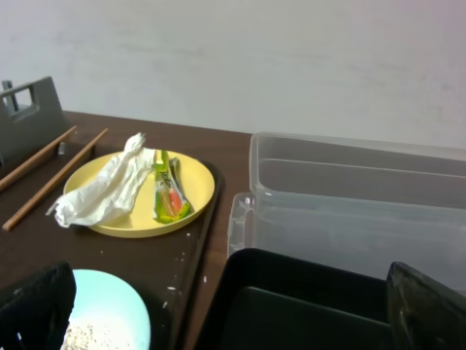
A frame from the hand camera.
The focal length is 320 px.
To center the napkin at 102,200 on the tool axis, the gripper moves 15cm left and 12cm down.
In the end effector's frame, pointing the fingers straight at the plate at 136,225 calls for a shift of 10cm left and 13cm down.
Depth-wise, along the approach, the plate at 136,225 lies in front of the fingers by 23cm.
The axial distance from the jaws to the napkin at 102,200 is 26cm.
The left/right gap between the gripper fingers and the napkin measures 15cm left.
